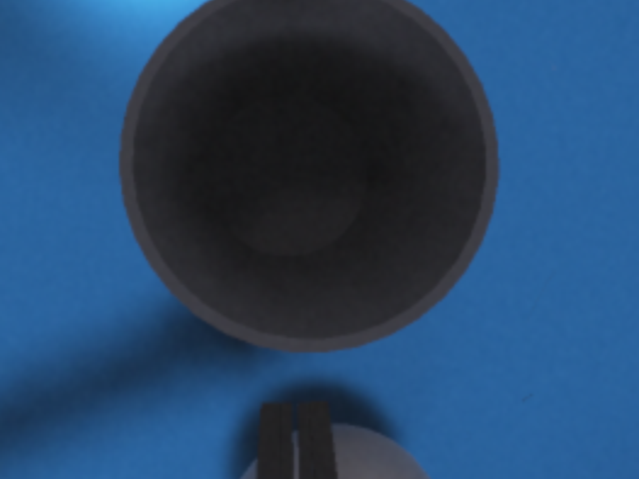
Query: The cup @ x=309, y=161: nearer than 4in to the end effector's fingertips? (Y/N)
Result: N.
